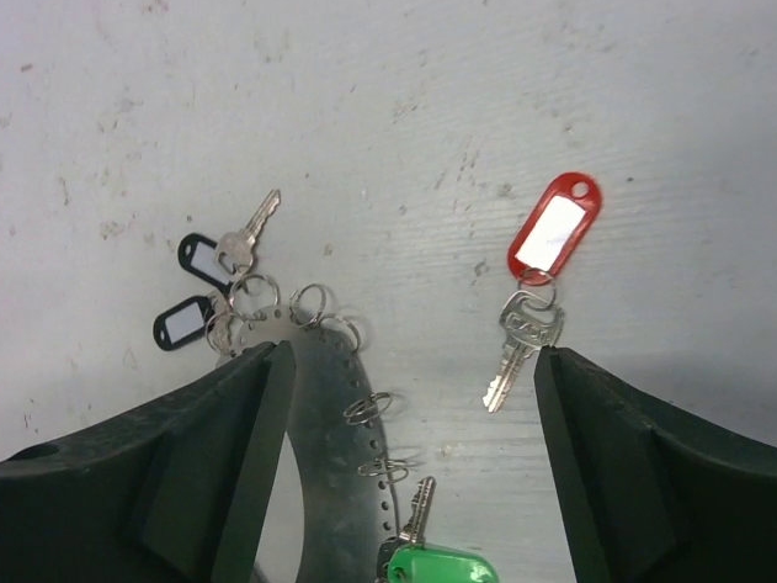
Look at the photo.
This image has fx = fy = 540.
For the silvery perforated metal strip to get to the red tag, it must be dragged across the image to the right.
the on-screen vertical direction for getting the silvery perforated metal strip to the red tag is up
